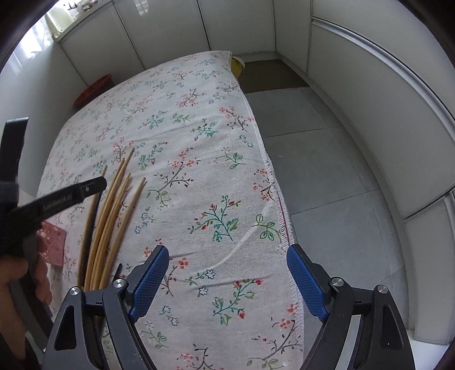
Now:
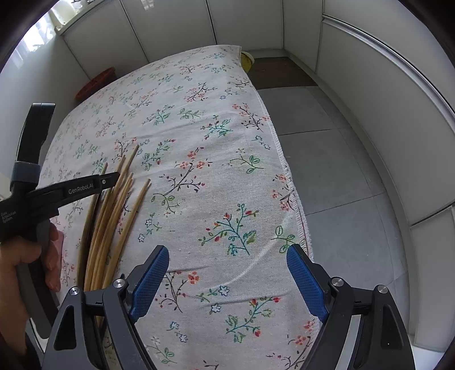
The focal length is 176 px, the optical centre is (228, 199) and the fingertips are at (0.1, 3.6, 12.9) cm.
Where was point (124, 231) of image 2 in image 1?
[122, 225]
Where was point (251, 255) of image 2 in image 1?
[234, 241]
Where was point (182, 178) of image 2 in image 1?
[173, 176]
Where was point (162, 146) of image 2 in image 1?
[157, 148]
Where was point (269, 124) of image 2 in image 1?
[253, 125]
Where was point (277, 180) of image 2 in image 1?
[259, 174]
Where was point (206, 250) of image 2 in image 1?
[194, 237]
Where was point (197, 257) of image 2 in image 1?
[186, 244]
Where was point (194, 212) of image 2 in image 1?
[184, 204]
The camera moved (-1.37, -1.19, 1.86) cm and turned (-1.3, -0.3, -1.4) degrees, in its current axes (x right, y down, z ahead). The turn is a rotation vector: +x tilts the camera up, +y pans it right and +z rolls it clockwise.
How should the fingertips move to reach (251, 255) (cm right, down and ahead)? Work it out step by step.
Match in image 1: (234, 241)
Lens distortion: too large to triangulate
Depth ≈ 14.1 cm
Right of the camera ≈ 2.0 cm
Down from the camera ≈ 4.7 cm
Offset = (right, down, depth) - fingertips = (2.0, 4.7, 14.1) - (0.1, 3.6, 12.9) = (1.9, 1.1, 1.2) cm
Is that point where the fingertips would close? maybe
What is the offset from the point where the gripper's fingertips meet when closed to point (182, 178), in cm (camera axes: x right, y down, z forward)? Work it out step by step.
Match in image 1: (173, 176)
Lens distortion: small
Without the rotation = (173, 176) rotated by (1.3, 0.3, 1.4) degrees = (174, 171)
Shift in x = 174 - 182 = -8 px, too small to triangulate
Depth ≈ 18.4 cm
Right of the camera ≈ -5.0 cm
Down from the camera ≈ -2.3 cm
Offset = (right, down, depth) - fingertips = (-5.0, -2.3, 18.4) - (0.1, 3.6, 12.9) = (-5.1, -5.9, 5.5) cm
Is that point where the fingertips would close? no
